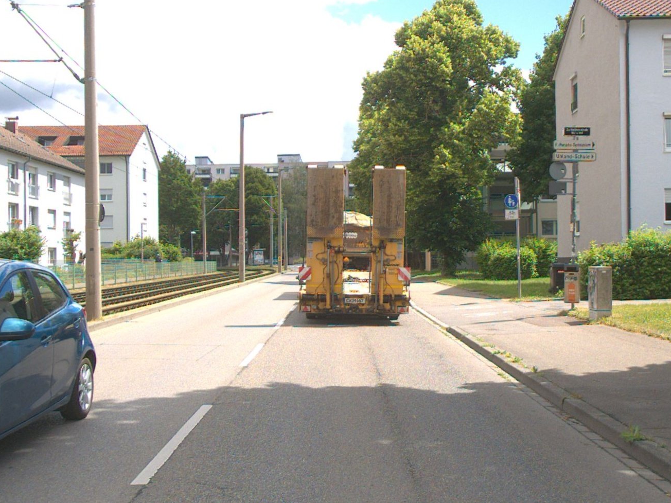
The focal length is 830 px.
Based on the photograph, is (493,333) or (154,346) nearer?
(154,346)

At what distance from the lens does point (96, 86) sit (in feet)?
63.8

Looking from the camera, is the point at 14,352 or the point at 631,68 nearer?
the point at 14,352

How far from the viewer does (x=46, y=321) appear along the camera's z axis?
252 inches

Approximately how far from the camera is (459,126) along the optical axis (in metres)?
48.1

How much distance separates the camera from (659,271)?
2538 centimetres

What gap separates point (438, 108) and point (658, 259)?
2679 centimetres

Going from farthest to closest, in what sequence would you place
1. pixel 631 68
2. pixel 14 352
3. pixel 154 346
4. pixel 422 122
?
1. pixel 422 122
2. pixel 631 68
3. pixel 154 346
4. pixel 14 352

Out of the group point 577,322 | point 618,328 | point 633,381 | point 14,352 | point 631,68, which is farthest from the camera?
point 631,68

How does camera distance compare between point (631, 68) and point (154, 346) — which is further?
point (631, 68)

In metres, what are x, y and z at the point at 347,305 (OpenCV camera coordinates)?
(0.27, 1.17, 18.69)

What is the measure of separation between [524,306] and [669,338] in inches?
382

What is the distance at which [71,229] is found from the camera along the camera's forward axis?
68.1 metres

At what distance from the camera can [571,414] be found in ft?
26.9

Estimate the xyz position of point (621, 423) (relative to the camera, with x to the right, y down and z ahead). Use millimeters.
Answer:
(2515, 1439, 7259)

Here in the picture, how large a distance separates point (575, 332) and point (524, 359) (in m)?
3.89

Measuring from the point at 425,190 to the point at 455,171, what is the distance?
3308 millimetres

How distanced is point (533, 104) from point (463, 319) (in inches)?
1367

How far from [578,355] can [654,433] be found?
5.28 metres

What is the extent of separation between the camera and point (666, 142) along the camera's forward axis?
29.6 meters

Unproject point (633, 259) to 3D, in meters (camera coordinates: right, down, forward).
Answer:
(9.19, 0.24, 25.44)

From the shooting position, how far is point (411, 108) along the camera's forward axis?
49.9 metres

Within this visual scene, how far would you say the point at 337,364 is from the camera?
11927 millimetres
